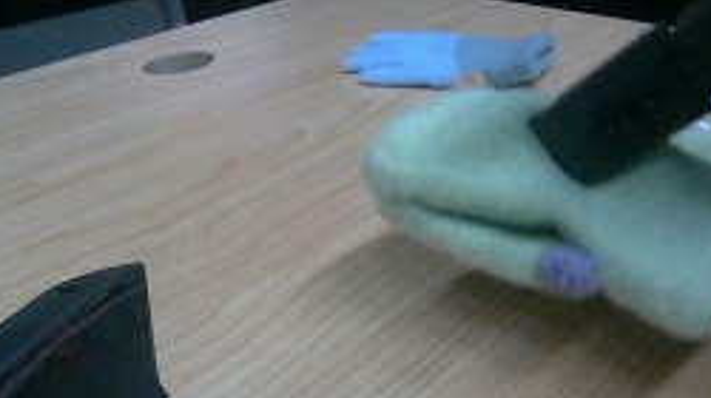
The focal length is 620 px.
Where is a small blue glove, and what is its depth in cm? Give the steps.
Location: (402, 58)
Edge pixels: (345, 59), (553, 59)
Apparent size = 553 - 345 = 208 px
Physical size: about 12.9 cm
Distance = focal length * physical size / apparent size = 620 * 12.9 / 208 = 38.5 cm
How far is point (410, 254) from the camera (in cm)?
22.7
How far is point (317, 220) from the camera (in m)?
0.250
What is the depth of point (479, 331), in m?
0.192
